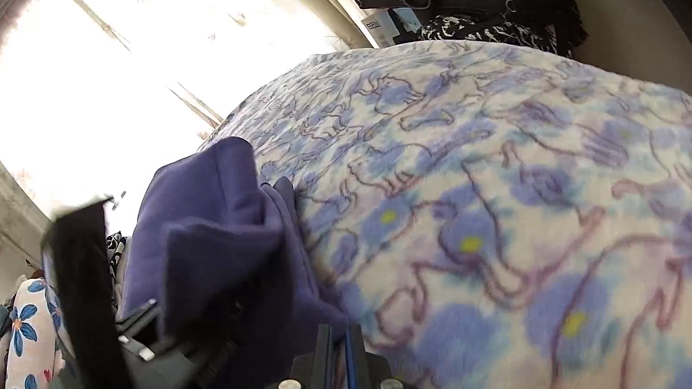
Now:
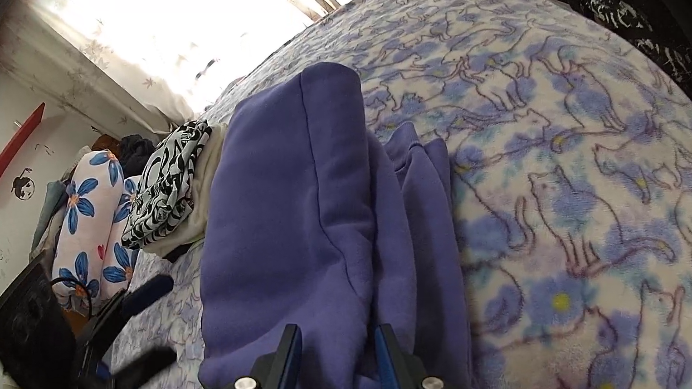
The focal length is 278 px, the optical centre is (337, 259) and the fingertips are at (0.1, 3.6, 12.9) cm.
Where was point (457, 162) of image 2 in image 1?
[300, 188]
